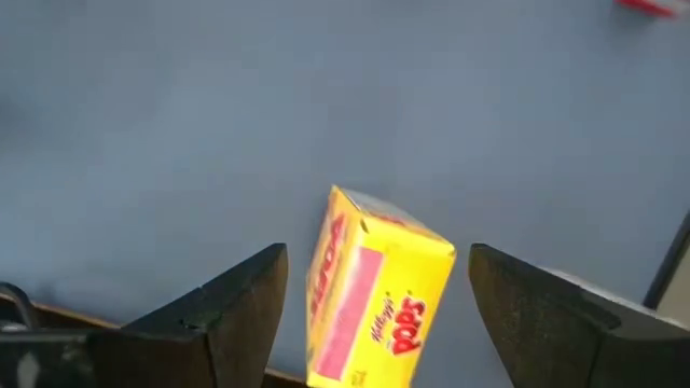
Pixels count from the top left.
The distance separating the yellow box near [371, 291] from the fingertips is 22 millimetres.
